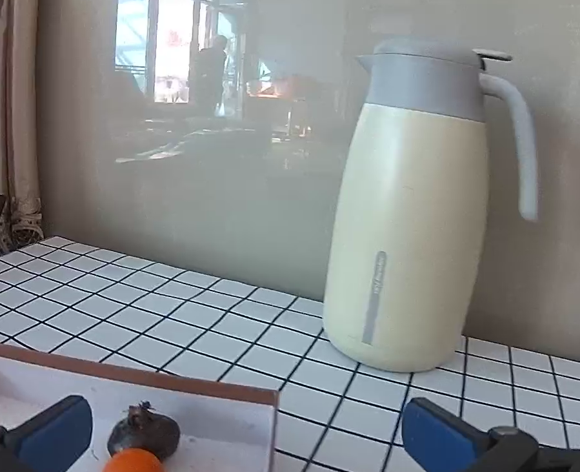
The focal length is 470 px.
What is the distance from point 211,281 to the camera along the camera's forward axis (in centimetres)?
54.8

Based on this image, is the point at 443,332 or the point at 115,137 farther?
the point at 115,137

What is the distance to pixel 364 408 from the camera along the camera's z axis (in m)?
0.343

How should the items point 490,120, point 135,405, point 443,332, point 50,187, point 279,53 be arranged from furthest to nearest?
point 50,187 → point 279,53 → point 490,120 → point 443,332 → point 135,405

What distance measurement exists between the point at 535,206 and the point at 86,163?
57.5cm

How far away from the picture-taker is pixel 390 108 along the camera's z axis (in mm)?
362

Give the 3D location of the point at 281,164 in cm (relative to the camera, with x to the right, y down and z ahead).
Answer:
(-0.9, -8.1, 54.4)

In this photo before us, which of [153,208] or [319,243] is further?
[153,208]

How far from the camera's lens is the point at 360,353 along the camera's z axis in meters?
0.395

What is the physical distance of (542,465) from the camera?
74 millimetres

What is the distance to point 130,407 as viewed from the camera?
26.4 centimetres

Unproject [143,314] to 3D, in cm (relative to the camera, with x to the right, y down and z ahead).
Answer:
(-14.3, 7.5, 45.1)

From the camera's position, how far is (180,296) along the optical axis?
1.634ft

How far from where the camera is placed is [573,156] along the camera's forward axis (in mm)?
424

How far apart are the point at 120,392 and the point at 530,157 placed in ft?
1.109

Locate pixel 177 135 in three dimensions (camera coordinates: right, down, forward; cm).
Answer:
(-13.8, -12.7, 58.3)

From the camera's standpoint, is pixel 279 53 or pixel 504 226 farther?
pixel 279 53

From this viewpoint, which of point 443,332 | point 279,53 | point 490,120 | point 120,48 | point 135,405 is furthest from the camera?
point 120,48

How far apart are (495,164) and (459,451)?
0.416m

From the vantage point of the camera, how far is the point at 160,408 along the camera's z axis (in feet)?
0.913

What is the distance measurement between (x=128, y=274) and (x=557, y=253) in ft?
1.574

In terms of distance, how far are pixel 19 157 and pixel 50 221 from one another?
11.7 cm

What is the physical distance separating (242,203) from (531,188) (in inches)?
13.24
